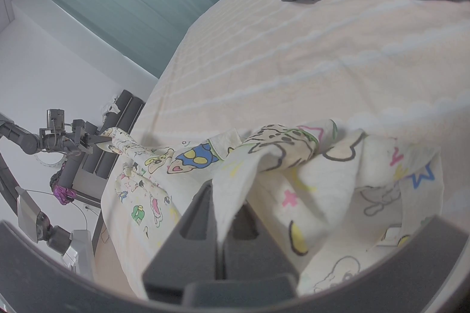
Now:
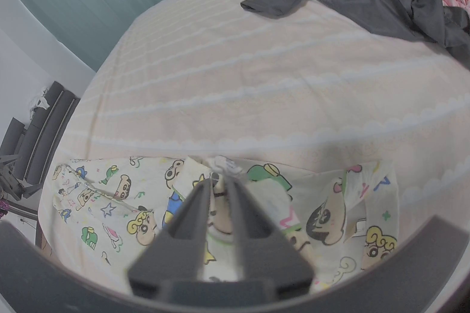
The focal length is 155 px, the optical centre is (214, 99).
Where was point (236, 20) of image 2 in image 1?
[275, 12]
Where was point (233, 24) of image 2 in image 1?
[272, 17]
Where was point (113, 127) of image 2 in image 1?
[170, 123]
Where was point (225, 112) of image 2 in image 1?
[262, 102]
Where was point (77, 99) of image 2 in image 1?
[144, 103]
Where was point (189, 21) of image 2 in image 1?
[233, 21]
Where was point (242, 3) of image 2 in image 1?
out of view
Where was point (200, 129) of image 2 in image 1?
[239, 119]
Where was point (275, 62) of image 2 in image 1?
[311, 47]
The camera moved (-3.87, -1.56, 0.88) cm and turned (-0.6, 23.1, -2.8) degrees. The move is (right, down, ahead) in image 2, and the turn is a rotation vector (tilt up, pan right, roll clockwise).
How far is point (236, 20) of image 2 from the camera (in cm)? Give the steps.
Same point in image 1: (275, 12)
Lens distortion: too large to triangulate
Estimated depth ≈ 35.9 cm
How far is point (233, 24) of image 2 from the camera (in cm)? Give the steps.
Same point in image 1: (272, 17)
Lens distortion: too large to triangulate
Estimated depth ≈ 35.1 cm
